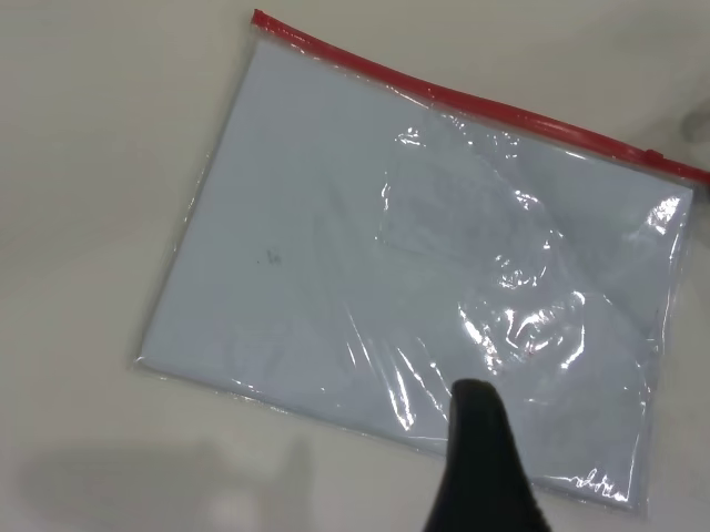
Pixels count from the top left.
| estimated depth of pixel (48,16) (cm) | 40 |
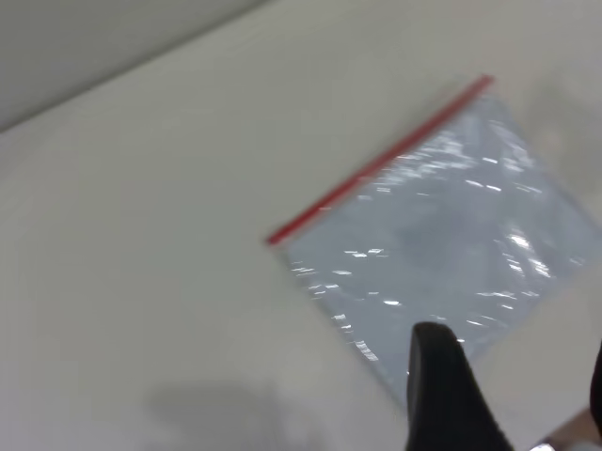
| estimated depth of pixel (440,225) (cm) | 64 |
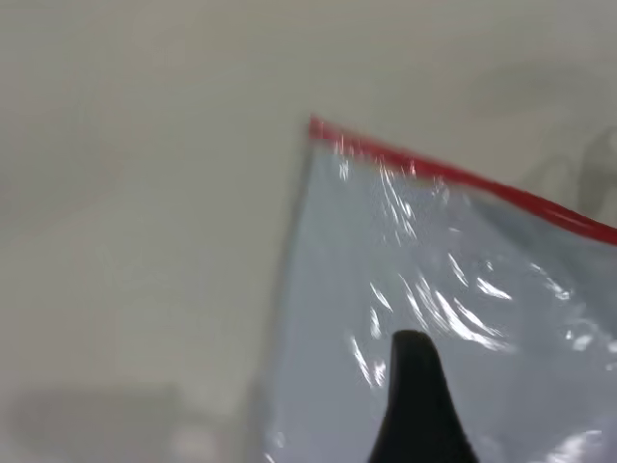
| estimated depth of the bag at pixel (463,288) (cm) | 43 |
